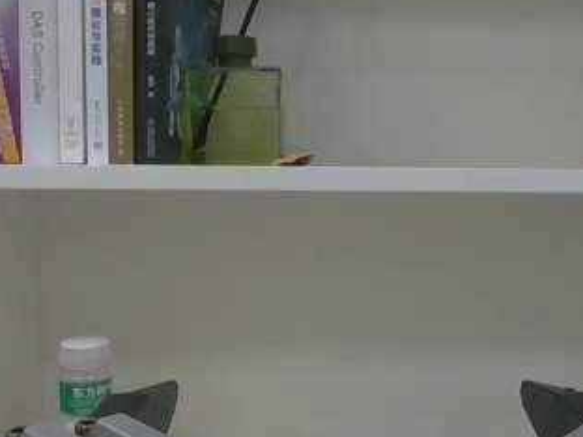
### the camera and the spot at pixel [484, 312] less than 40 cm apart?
no

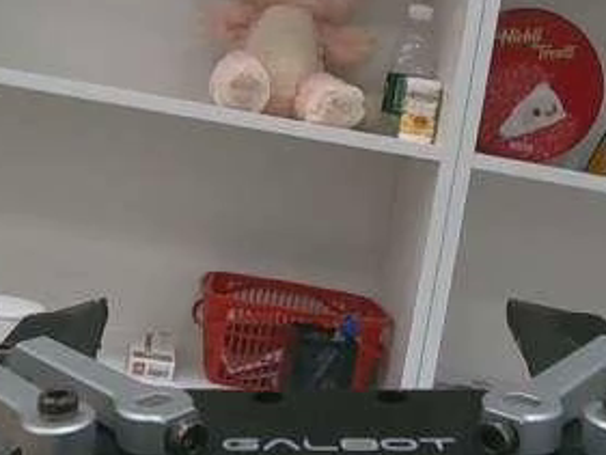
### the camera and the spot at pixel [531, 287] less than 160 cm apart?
yes

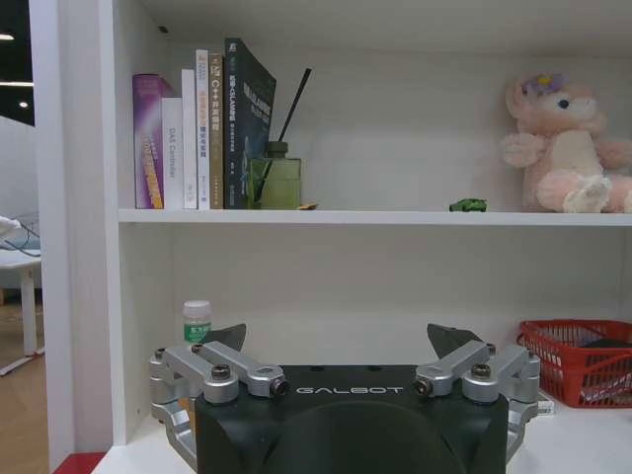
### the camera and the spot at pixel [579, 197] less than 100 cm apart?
yes

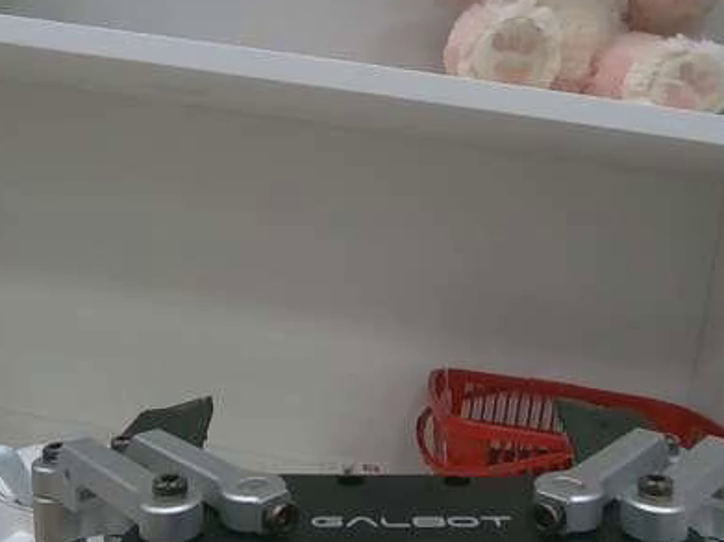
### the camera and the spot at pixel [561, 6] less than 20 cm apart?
no

